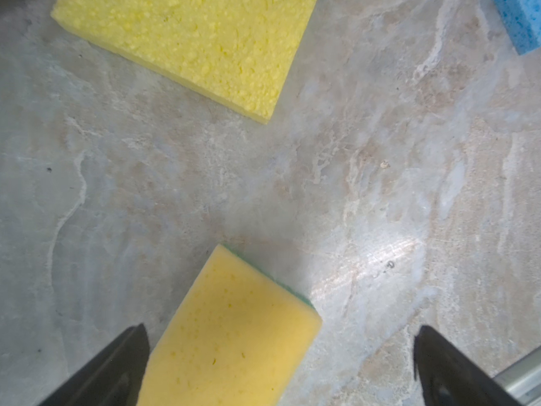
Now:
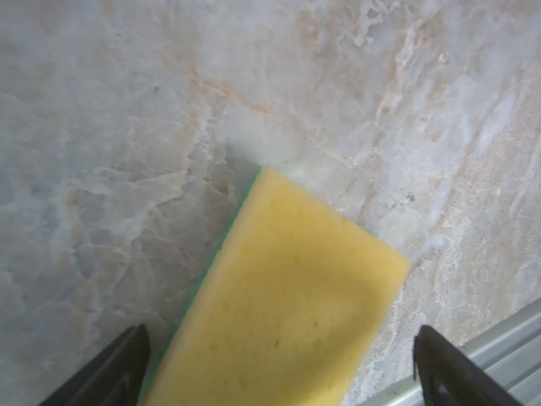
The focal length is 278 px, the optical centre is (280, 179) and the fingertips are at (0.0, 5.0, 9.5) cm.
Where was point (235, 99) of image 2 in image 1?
[249, 242]
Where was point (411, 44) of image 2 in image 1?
[355, 167]
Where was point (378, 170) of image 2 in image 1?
[357, 254]
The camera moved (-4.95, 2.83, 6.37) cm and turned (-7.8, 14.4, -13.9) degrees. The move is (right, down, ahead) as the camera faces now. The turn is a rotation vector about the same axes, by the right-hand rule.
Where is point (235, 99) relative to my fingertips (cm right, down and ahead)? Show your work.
Match in image 1: (249, 242)
Lens distortion: small, but non-square pixels can throw off triangulation
Depth ≈ 9.6 cm
Right of the camera ≈ -1.5 cm
Down from the camera ≈ -2.6 cm
From the fingertips = (right, down, depth) - fingertips = (-1.5, -2.6, 9.6) - (0.0, 5.0, 9.5) = (-1.5, -7.6, 0.1) cm
Is that point where the fingertips would close? no
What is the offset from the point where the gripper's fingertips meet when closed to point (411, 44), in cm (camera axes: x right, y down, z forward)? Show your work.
Match in image 1: (355, 167)
Lens distortion: small
With the camera's turn undone = (355, 167) rotated by (7.8, -14.4, 13.9) degrees = (290, 140)
Parallax in x = 290 - 411 = -121 px
Pixels from centre = 290 - 280 = 10 px
Depth = (focal length · move right - pixels from centre · move ahead) / parallax = (278 · (-4.95) - 10 · 6.37) / (-121) = (-1376.1 - 63.7) / (-121) = -1439.8 / (-121) = 11.9 cm
Right of the camera ≈ 5.6 cm
Down from the camera ≈ -5.4 cm
From the fingertips = (right, down, depth) - fingertips = (5.6, -5.4, 11.9) - (0.0, 5.0, 9.5) = (5.6, -10.4, 2.4) cm
Is that point where the fingertips would close? no
